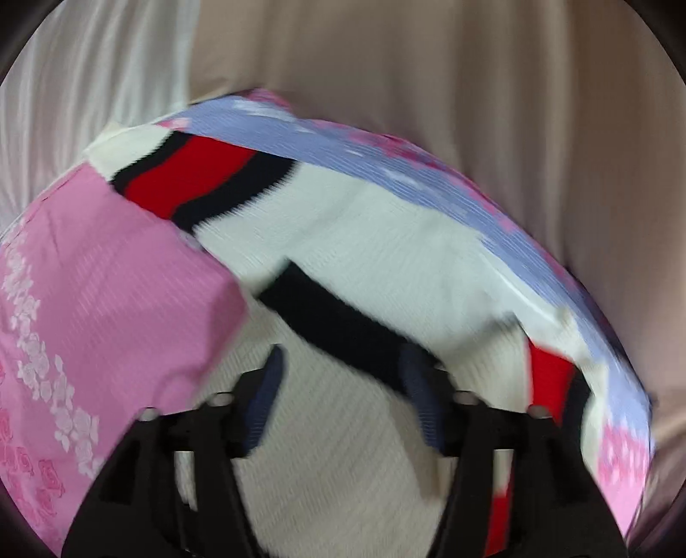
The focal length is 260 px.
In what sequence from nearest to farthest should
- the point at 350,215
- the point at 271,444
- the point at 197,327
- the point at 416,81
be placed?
the point at 271,444
the point at 197,327
the point at 350,215
the point at 416,81

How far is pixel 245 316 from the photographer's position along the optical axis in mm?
196

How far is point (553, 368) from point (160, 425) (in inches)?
13.95

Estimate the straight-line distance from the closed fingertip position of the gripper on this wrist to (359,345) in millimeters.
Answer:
61

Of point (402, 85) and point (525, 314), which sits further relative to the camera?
point (402, 85)

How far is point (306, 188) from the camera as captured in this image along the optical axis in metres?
0.260

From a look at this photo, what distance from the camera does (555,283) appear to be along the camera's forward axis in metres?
0.346

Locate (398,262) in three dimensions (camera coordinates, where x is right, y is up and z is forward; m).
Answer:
(0.052, 0.016, 0.238)

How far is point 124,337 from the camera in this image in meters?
0.153

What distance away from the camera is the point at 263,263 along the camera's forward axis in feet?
0.662

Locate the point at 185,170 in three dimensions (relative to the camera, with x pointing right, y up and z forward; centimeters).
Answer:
(-18.1, 12.6, 24.6)

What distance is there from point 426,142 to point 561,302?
366mm

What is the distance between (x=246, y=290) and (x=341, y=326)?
0.255 feet

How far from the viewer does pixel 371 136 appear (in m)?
0.428

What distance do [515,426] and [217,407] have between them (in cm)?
9.9

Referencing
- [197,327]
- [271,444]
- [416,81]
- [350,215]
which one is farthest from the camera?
[416,81]

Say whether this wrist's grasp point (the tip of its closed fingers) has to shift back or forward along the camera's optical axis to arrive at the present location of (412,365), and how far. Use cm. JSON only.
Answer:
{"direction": "back", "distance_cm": 2.8}

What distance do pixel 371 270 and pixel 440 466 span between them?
0.581ft

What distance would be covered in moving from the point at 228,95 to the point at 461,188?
47.5 centimetres

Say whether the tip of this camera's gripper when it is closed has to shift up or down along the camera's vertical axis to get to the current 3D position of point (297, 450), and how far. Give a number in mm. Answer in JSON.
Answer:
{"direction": "down", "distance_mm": 82}

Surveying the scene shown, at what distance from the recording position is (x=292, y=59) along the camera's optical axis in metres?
0.345

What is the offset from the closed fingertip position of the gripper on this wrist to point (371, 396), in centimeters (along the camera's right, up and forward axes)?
(2.3, -5.4, 5.6)

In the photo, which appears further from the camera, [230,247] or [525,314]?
[525,314]

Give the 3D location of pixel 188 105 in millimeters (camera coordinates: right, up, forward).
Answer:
(-293, 331, 356)

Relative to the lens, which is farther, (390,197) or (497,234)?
(497,234)

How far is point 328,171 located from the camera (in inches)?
11.08

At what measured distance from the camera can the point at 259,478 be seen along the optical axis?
0.134 meters
